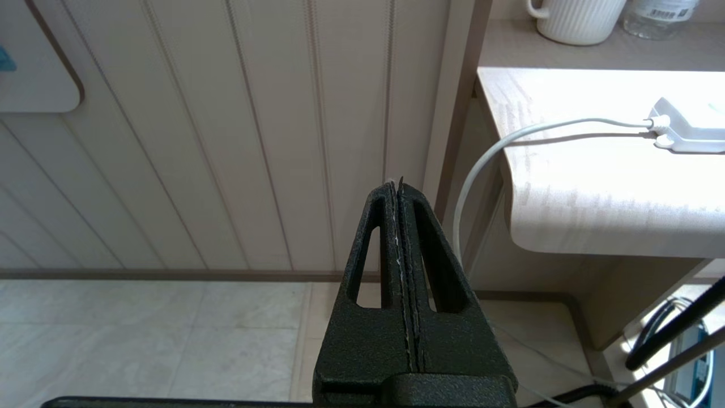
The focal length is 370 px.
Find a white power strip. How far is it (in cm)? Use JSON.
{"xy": [693, 135], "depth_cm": 29.8}
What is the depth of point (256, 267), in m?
0.981
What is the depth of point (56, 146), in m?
0.692
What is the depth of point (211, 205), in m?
0.807
